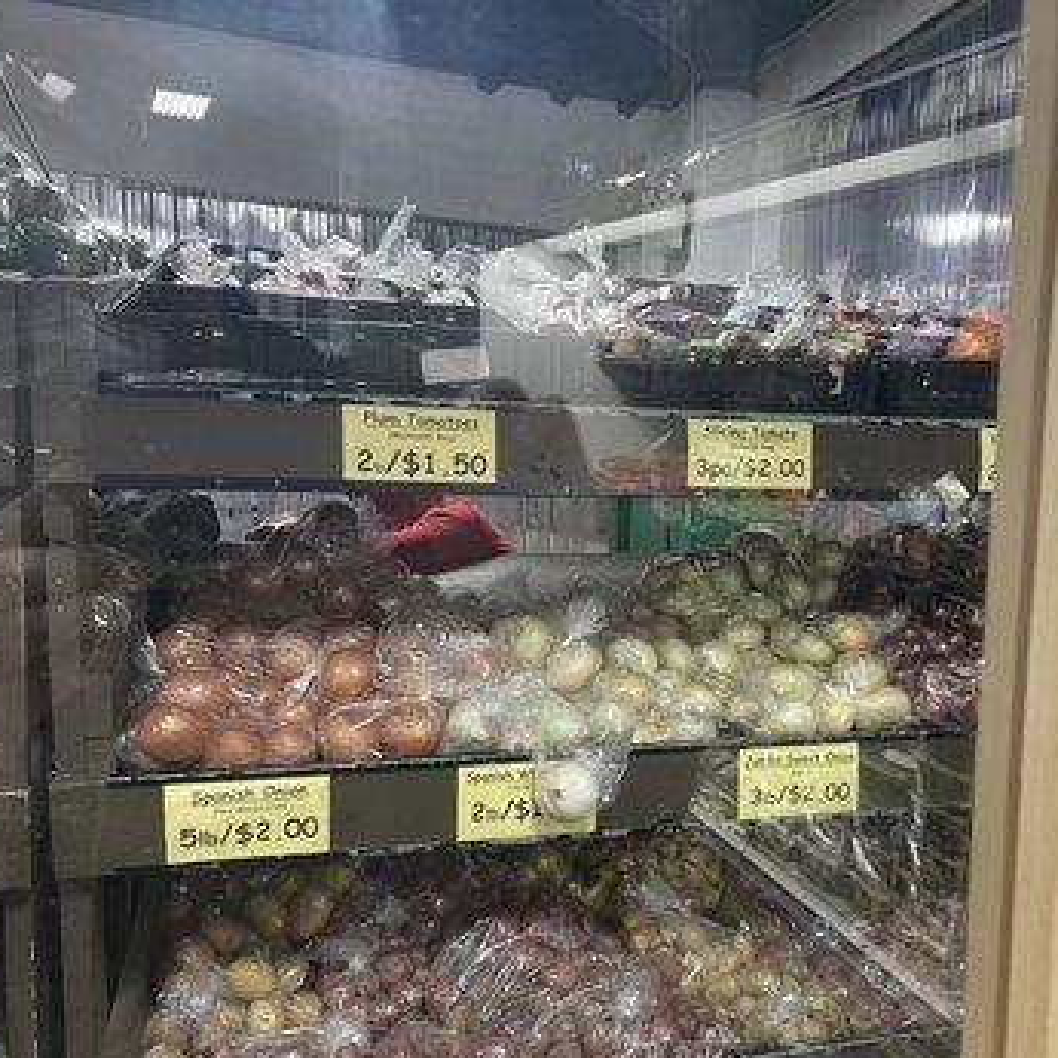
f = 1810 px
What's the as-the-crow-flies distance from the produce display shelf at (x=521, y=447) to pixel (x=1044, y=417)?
Taking depth into account, the produce display shelf at (x=521, y=447) and pixel (x=1044, y=417) are 3.5 feet apart.
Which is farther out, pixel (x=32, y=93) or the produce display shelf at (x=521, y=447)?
In terms of distance to the camera, between pixel (x=32, y=93) and the produce display shelf at (x=521, y=447) the larger belongs to pixel (x=32, y=93).
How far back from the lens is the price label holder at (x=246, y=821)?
From the lens, the price label holder at (x=246, y=821) is about 7.3 feet away.
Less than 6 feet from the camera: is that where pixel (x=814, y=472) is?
No.
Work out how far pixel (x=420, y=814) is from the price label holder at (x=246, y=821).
The vector from pixel (x=420, y=814) to the price label holder at (x=246, y=821) has a length of 0.7 feet.
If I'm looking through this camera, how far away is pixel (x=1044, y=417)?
The depth at pixel (x=1044, y=417) is 4.6 feet.
